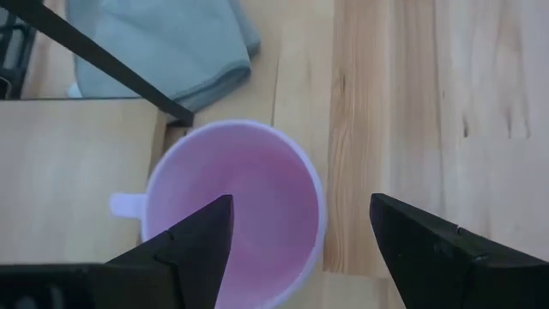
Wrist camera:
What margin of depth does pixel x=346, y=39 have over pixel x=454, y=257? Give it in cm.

Approx. 16.2 centimeters

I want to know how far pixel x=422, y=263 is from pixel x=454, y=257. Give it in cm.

Approx. 1.3 centimeters

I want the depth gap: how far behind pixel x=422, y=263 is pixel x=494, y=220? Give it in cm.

Approx. 10.4 centimeters

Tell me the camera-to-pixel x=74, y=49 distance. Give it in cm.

Approx. 12.7 centimeters

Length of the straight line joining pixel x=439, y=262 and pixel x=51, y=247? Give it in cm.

Approx. 23.4 centimeters

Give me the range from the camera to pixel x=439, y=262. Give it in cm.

Approx. 6.8 centimeters

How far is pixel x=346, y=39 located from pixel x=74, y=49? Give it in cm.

Approx. 18.6 centimeters

